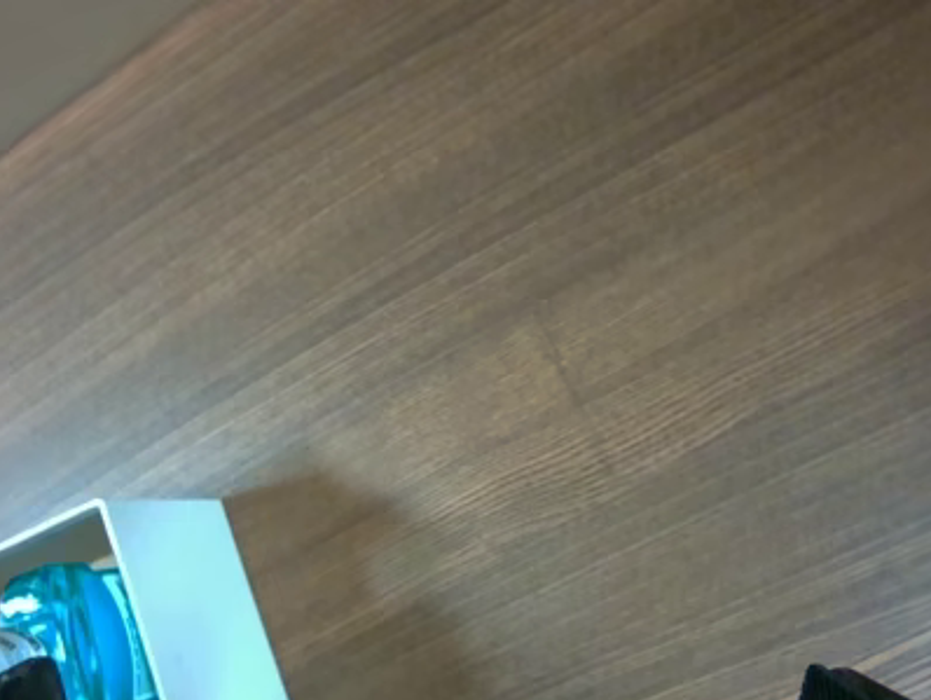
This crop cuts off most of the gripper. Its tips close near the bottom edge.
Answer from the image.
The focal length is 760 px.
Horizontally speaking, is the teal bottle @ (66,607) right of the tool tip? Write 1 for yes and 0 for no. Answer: 0
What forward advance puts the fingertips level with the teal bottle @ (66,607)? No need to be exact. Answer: 0.17 m
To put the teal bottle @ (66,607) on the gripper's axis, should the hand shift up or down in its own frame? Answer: down
